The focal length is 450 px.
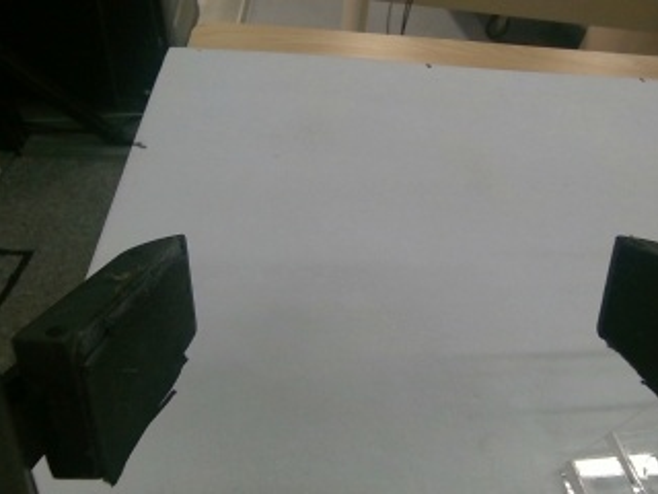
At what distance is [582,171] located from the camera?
28.2 cm

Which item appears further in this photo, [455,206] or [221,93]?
[221,93]

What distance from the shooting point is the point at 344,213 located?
0.235 metres

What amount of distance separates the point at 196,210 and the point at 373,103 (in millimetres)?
153

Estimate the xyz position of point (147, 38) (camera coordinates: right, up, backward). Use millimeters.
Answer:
(-499, 576, -1247)

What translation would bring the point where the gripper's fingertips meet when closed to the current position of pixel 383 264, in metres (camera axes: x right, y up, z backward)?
(0.012, -0.001, -0.100)

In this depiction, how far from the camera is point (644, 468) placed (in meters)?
0.158

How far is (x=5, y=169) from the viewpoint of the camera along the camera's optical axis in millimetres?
1202

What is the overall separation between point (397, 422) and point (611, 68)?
46.1cm

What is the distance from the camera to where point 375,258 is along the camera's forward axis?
21.5 cm

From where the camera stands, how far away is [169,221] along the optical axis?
0.719ft

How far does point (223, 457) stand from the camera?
14.9 cm

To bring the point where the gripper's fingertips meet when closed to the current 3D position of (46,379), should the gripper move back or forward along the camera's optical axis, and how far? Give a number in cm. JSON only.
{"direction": "back", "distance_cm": 5.2}

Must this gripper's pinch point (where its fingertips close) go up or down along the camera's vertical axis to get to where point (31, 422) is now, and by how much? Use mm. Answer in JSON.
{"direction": "down", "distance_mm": 17}

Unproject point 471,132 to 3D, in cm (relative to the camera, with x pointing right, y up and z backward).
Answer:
(9.8, 7.8, -30.0)

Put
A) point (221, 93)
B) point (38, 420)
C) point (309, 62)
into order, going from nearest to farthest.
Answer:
point (38, 420), point (221, 93), point (309, 62)

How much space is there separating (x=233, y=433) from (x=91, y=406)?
0.102 m

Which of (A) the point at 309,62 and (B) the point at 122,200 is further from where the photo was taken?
(A) the point at 309,62

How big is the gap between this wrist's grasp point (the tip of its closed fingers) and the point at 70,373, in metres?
0.073

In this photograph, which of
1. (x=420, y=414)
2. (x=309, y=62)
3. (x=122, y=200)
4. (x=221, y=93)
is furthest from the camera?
(x=309, y=62)

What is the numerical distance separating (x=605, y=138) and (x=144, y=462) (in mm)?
342

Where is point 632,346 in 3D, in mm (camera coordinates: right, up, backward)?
(61, -20, -87)

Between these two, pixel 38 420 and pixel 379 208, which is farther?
pixel 379 208

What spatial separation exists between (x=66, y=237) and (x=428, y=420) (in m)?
1.113

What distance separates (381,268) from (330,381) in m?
0.063

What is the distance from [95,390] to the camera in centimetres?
6.2

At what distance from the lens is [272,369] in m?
0.172
